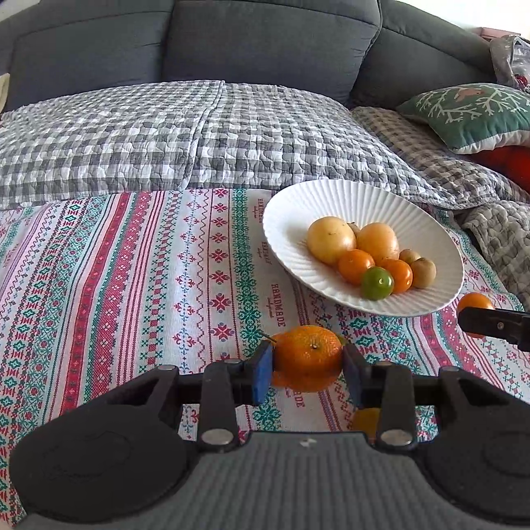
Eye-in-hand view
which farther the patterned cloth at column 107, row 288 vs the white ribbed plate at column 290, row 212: white ribbed plate
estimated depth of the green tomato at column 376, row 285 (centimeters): 23.9
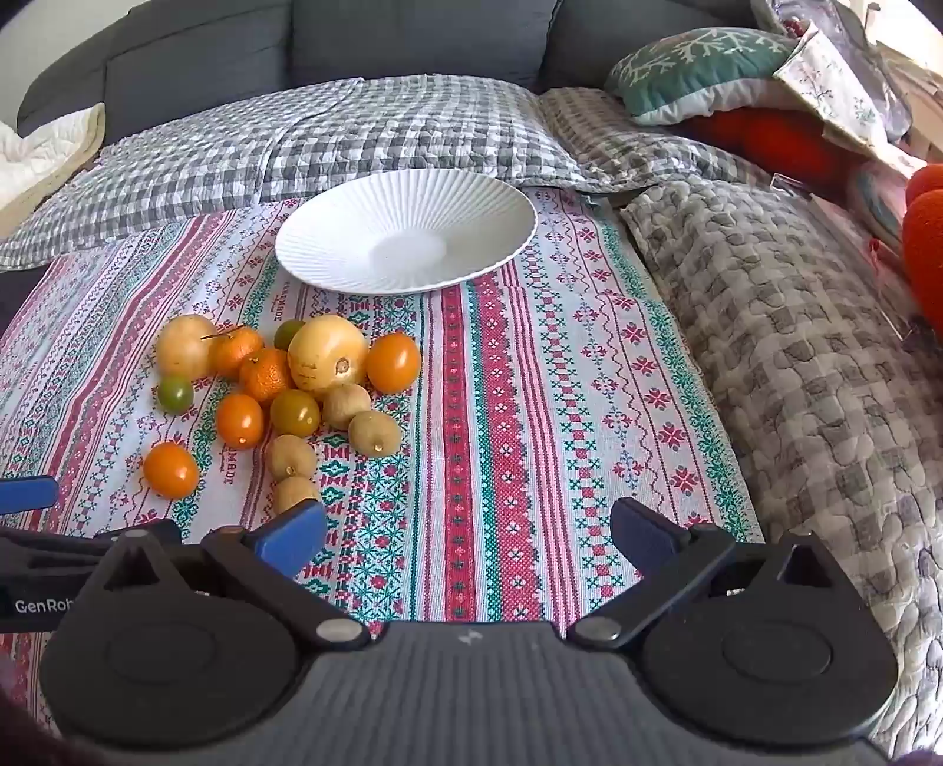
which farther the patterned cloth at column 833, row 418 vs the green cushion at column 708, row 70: green cushion
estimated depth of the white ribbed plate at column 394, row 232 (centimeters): 37.6
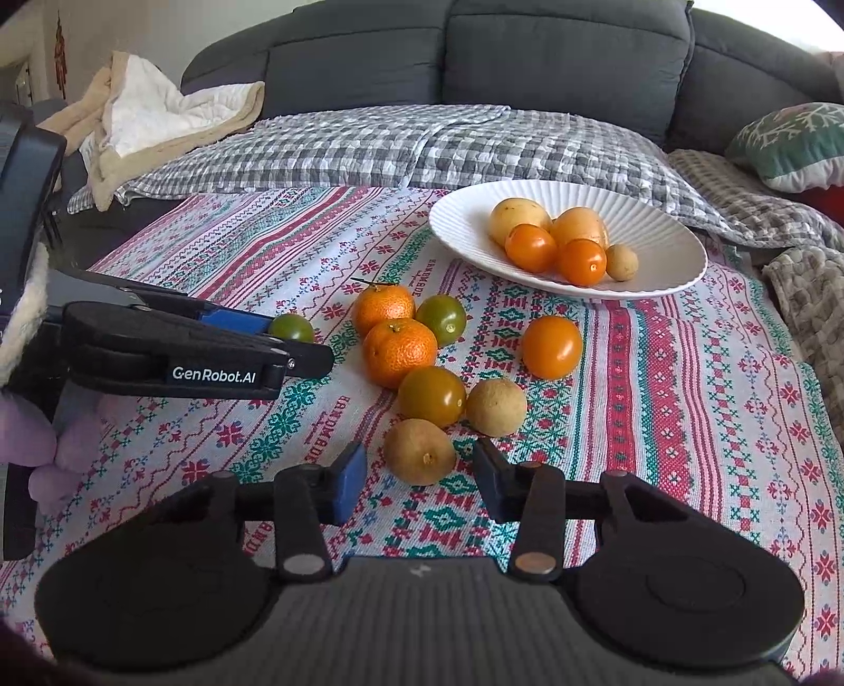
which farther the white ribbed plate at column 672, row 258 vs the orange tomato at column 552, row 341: white ribbed plate
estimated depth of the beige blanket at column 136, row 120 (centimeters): 81.6
